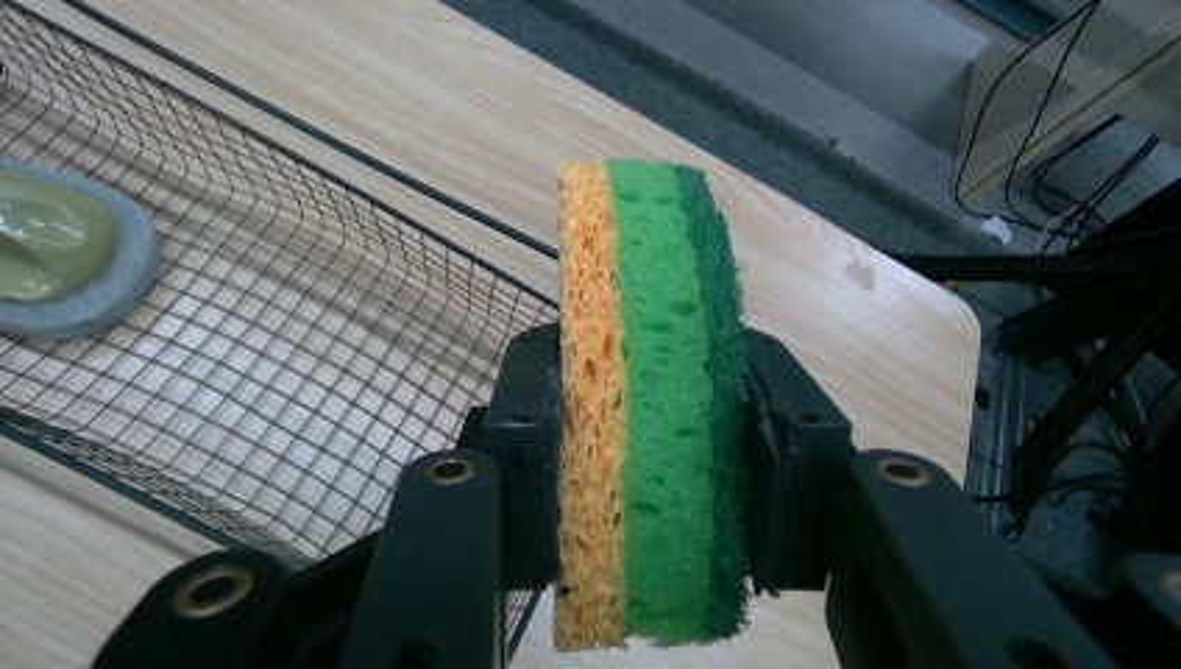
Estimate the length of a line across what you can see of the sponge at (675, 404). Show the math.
Real span ≈ 2.4 cm
Edge pixels: (566, 404), (739, 404)
Span in the image = 739 - 566 = 173 px
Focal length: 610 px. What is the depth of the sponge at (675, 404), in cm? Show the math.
Depth = focal length × real span / span in the image = 610 × 2.4 / 173 = 8.5 cm
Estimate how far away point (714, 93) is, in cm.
136.0
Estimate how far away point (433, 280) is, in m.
0.342
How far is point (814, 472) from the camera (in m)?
0.075
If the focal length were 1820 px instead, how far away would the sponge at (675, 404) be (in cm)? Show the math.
Depth = focal length × real span / span in the image = 1820 × 2.4 / 173 = 25.2 cm
